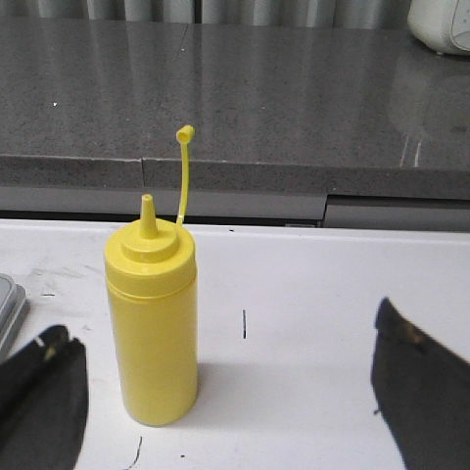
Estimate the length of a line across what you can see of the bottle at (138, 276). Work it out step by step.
True span ≈ 5.9 cm
Opposite edges: (106, 277), (196, 275)
Span in the image = √((196 - 106)² + (277 - 275)²) = 90 px
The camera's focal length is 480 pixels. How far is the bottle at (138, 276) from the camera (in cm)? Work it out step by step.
Distance from the camera = focal length · true span / span in the image = 480 · 5.9 / 90 = 31.5 cm
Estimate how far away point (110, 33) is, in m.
0.955
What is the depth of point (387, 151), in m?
0.581
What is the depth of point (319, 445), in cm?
38.0
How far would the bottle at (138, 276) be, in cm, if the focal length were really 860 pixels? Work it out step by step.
Distance from the camera = focal length · true span / span in the image = 860 · 5.9 / 90 = 56.4 cm
